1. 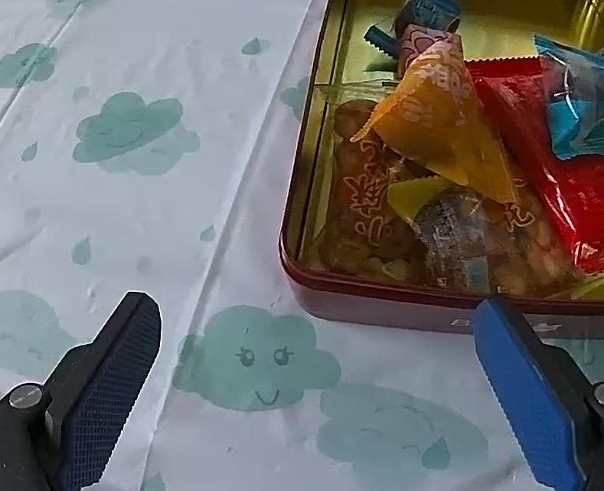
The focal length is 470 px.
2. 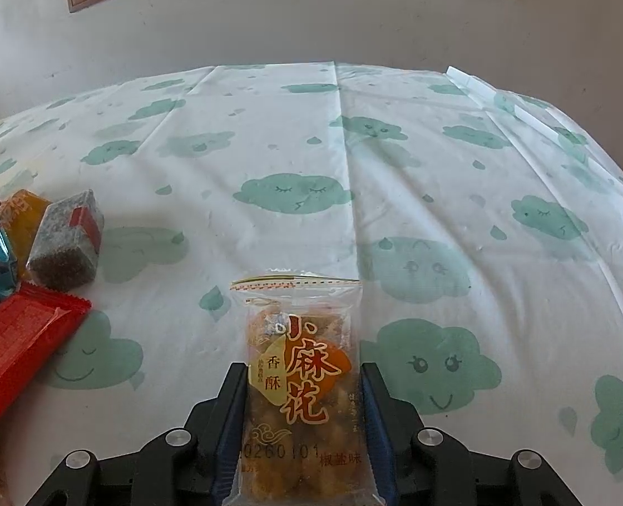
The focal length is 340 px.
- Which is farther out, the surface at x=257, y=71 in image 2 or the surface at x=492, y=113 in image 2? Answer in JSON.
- {"value": "surface at x=257, y=71 in image 2"}
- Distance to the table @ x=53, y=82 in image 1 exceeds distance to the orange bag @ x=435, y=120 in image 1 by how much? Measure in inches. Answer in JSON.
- {"value_in": 4.5}
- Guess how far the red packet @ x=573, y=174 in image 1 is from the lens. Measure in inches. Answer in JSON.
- {"value_in": 6.6}
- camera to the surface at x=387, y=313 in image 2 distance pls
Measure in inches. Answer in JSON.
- {"value_in": 5.9}
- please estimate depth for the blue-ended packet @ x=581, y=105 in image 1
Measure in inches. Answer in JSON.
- {"value_in": 6.3}
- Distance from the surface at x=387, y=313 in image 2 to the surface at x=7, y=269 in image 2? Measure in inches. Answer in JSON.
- {"value_in": 8.2}
